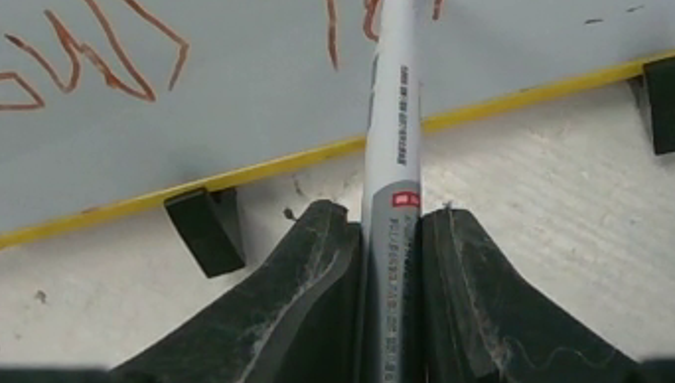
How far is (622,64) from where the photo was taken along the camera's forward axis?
8.98 inches

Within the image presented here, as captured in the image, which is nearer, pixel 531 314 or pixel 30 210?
pixel 531 314

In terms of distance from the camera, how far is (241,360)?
0.08 metres

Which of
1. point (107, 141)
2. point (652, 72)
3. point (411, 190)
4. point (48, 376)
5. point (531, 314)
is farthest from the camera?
point (107, 141)

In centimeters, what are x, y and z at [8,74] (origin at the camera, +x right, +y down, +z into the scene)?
(-8.5, -3.1, 22.7)

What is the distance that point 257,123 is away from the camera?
24.4cm

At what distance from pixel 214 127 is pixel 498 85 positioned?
0.264ft

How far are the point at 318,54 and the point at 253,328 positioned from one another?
0.14m

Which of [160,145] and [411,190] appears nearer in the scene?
[411,190]

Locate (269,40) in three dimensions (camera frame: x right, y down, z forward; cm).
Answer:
(-1.7, -3.9, 22.0)

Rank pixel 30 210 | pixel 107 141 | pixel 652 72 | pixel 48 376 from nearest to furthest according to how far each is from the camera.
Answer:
pixel 48 376
pixel 652 72
pixel 107 141
pixel 30 210

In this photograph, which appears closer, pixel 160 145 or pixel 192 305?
pixel 160 145

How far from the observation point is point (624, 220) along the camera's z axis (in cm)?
25.4

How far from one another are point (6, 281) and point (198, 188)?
90mm

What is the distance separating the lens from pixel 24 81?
9.01 inches

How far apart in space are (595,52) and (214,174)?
0.12 m

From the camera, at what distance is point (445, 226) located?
0.420 feet

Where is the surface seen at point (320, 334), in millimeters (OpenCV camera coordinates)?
(-2, 15, 92)

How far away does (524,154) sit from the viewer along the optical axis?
0.27 metres

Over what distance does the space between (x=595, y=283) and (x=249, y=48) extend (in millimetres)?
123

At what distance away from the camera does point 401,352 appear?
0.12 metres

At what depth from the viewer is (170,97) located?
23.5 cm

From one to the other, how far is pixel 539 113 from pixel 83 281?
0.16 m
